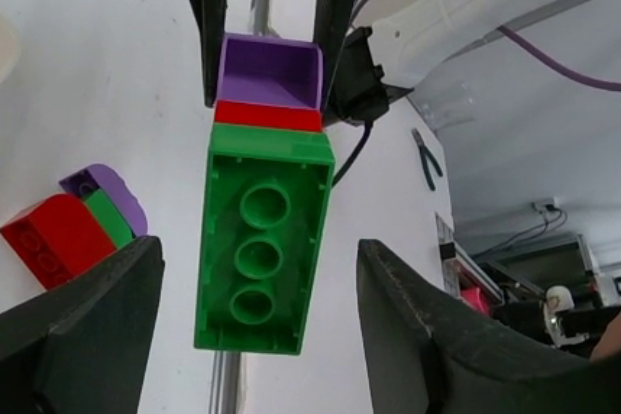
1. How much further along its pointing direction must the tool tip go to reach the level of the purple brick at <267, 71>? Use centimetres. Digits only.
6.6
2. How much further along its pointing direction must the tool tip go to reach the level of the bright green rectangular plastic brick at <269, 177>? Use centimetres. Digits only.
1.2
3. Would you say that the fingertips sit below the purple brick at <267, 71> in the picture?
Yep
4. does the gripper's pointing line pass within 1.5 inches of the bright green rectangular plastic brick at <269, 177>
Yep
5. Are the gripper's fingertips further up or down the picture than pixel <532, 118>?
Down
